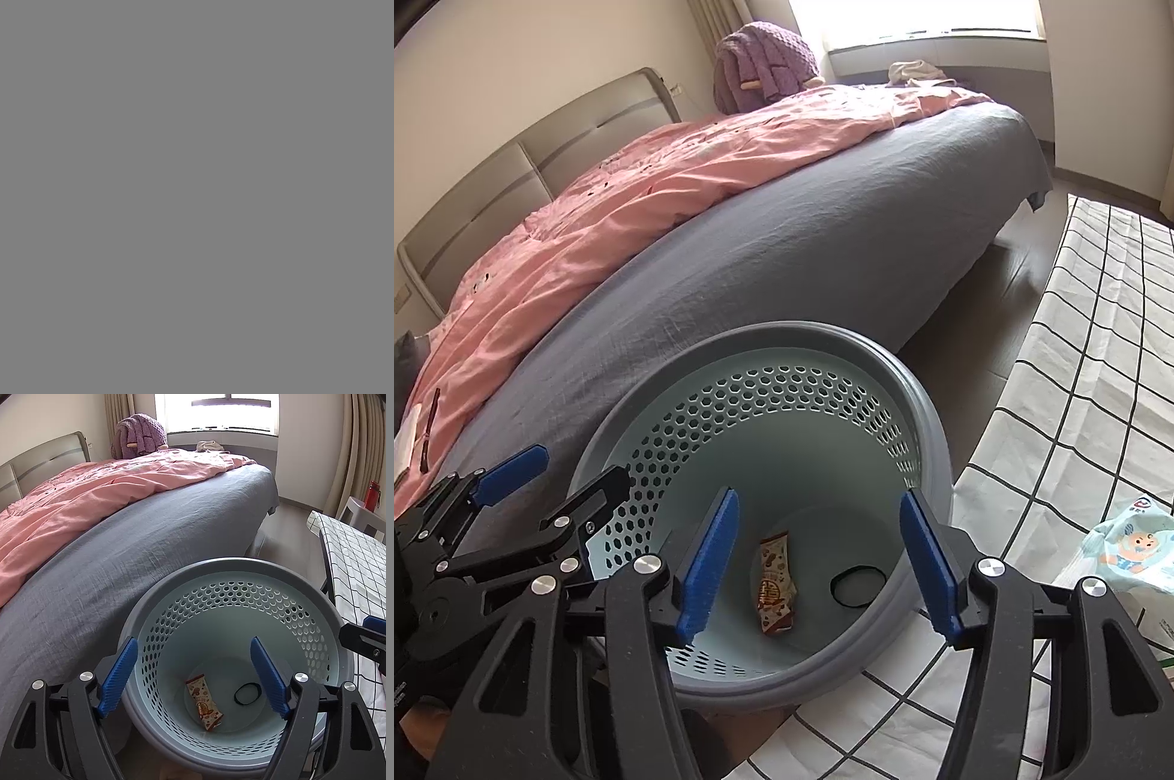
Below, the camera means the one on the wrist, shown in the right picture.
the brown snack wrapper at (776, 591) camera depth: 37.4 centimetres
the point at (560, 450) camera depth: 29.7 centimetres
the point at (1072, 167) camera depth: 111.2 centimetres
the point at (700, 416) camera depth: 33.0 centimetres
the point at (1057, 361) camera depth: 18.8 centimetres
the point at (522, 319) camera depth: 38.8 centimetres
